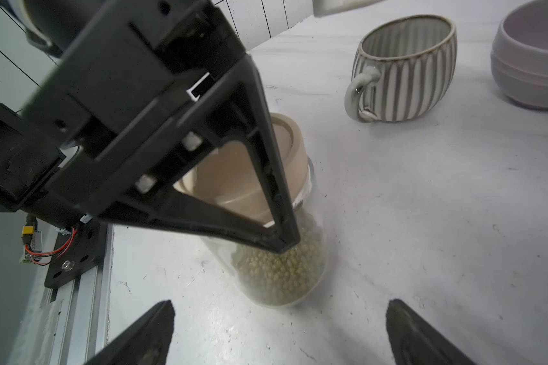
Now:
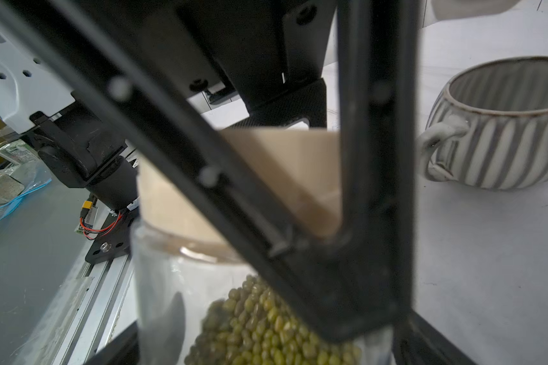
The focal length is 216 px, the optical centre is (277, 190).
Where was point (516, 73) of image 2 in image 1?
[404, 29]
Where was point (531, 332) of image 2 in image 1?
[439, 206]
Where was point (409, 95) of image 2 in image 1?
moved
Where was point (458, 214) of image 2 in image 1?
[385, 144]
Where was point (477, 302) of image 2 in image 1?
[406, 199]
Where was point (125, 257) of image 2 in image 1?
[95, 269]
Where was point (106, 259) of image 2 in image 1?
[72, 278]
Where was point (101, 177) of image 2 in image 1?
[39, 194]
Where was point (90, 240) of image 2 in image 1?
[44, 265]
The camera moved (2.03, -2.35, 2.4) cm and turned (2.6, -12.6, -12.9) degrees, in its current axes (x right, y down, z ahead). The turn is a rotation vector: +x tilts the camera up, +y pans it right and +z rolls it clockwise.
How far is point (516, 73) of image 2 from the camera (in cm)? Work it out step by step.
Same point in image 1: (404, 29)
Lens distortion: small, but non-square pixels can throw off triangulation
Depth ~ 19.0 cm
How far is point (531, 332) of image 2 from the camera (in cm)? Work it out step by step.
Same point in image 1: (439, 206)
Lens distortion: small, but non-square pixels can throw off triangulation
Depth ~ 13.3 cm
